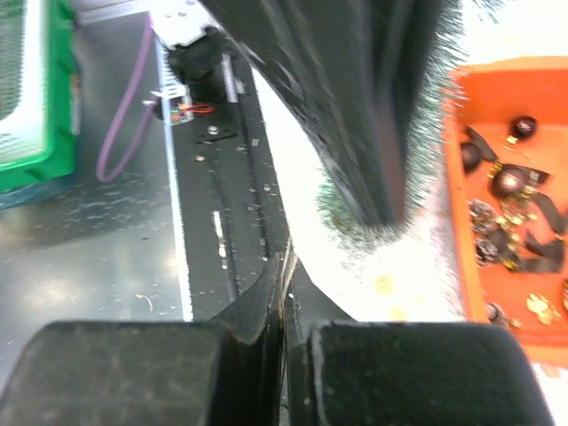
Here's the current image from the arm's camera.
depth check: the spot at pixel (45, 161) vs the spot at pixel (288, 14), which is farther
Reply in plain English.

The spot at pixel (45, 161) is the more distant one.

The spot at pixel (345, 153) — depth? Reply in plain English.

Looks like 9.1 cm.

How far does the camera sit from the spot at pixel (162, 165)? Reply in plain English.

57.6 cm or so.

